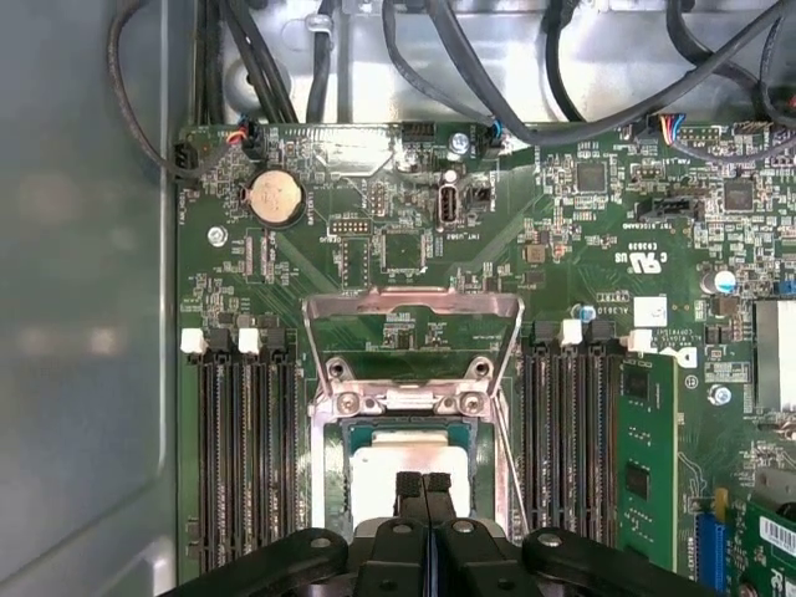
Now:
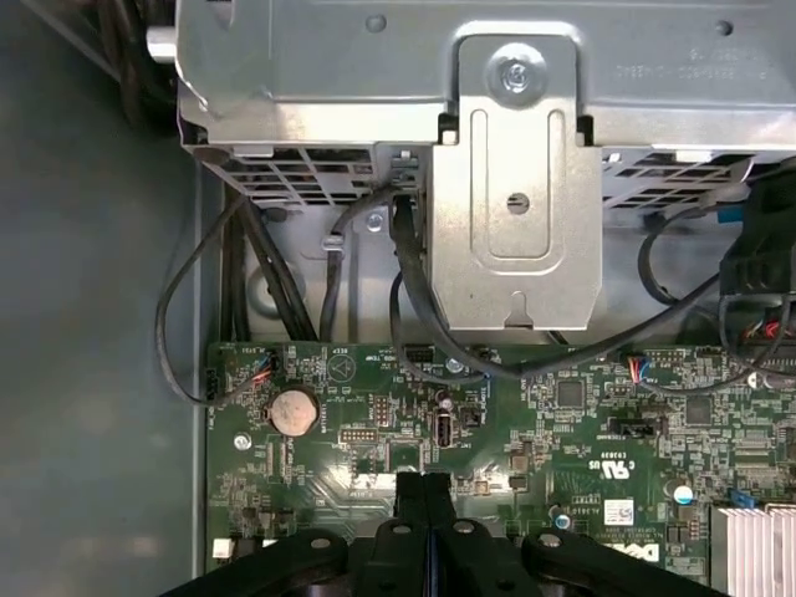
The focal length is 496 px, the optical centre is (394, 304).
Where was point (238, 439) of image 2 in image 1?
[212, 233]
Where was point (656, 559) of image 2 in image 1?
[693, 365]
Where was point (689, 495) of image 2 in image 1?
[732, 283]
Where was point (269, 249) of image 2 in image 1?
[248, 28]
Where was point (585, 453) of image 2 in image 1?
[610, 244]
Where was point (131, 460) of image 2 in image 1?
[73, 174]
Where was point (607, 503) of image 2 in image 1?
[637, 301]
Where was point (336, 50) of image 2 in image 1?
out of view
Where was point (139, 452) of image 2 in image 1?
[86, 175]
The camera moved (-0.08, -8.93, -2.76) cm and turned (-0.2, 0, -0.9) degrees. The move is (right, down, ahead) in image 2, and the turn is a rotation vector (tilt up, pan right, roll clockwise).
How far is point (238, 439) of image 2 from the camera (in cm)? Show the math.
Same point in image 1: (212, 233)
Lens distortion: small
Without the rotation = (212, 233) rotated by (0.2, 0, 0.9) degrees = (213, 228)
Shift in y = 228 - 439 = -211 px
Pixels from centre = 228 - 304 = -76 px
Depth = (focal length * move down - pixels from centre * move ahead) / shift = (496 * (-8.93) - (-76) * (-2.76)) / (-211) = (-4429.28 - 209.76) / (-211) = -4639.04 / (-211) = 22.0 cm
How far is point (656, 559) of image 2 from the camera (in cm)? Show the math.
Same point in image 1: (693, 365)
Lens distortion: small
Without the rotation = (693, 365) rotated by (0.2, 0, 0.9) degrees = (692, 368)
Shift in y = 368 - 559 = -191 px
Pixels from centre = 368 - 304 = 64 px
Depth = (focal length * move down - pixels from centre * move ahead) / shift = (496 * (-8.93) - 64 * (-2.76)) / (-191) = (-4429.28 - (-176.64)) / (-191) = -4252.64 / (-191) = 22.3 cm
